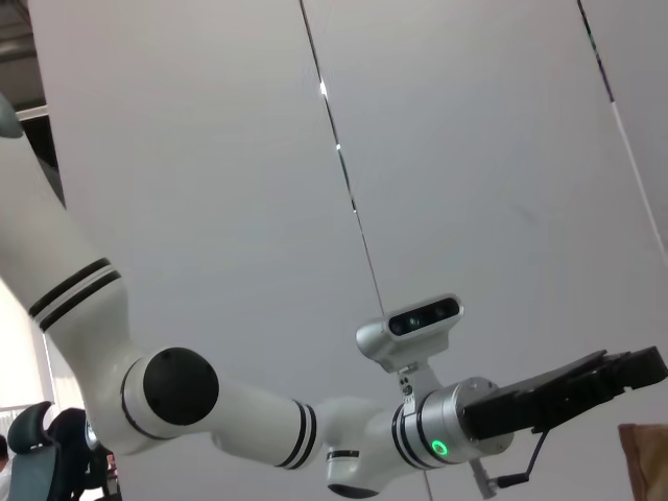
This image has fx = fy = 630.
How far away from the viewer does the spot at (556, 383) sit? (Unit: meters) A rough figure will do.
0.46 m
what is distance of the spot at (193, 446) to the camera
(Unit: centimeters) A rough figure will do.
85 cm
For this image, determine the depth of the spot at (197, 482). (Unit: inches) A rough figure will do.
33 in
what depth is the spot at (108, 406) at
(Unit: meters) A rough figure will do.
0.50 m
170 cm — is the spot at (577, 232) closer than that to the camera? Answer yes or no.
Yes
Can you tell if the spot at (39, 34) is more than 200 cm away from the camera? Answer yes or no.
No
